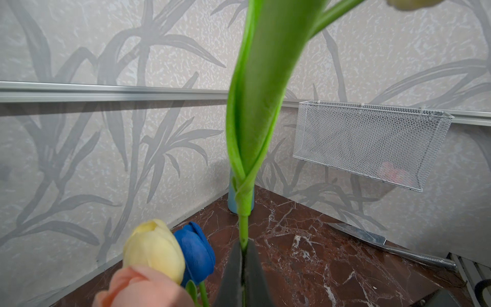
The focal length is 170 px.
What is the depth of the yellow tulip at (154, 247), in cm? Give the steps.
True size ≈ 3.4 cm
Endpoints: (128, 239), (183, 256)
Size in pixels = √((183 - 128)² + (256 - 239)²) = 58 px
Depth = focal length × true size / size in pixels = 170 × 3.4 / 58 = 10.0 cm
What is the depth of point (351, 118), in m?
0.549
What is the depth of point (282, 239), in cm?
52.7
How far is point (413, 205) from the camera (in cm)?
53.3
